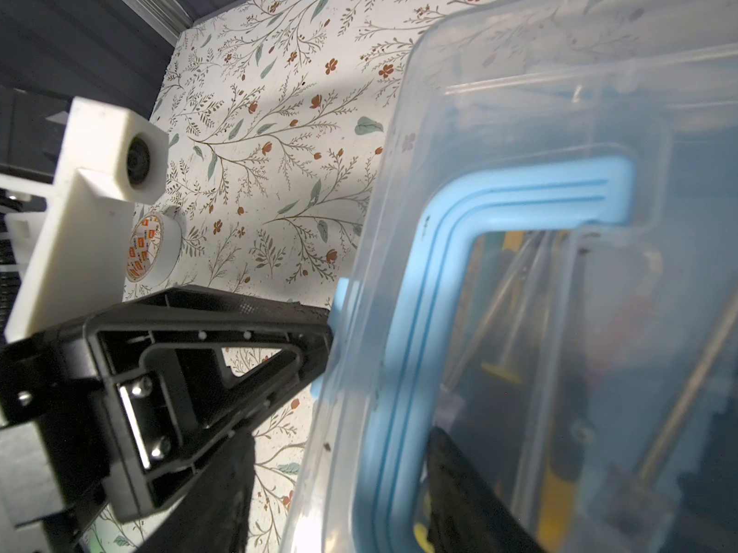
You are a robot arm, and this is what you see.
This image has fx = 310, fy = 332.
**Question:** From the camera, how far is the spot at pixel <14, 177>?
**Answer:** Around 3.9 inches

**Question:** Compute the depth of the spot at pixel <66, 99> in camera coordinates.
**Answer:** Around 3.9 inches

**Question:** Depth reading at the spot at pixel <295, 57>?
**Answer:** Around 14.2 inches

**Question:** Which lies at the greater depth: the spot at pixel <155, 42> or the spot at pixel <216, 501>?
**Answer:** The spot at pixel <155, 42>

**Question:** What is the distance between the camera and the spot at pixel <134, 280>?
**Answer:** Around 15.2 inches

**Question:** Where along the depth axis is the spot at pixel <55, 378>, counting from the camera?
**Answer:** Around 3.6 inches

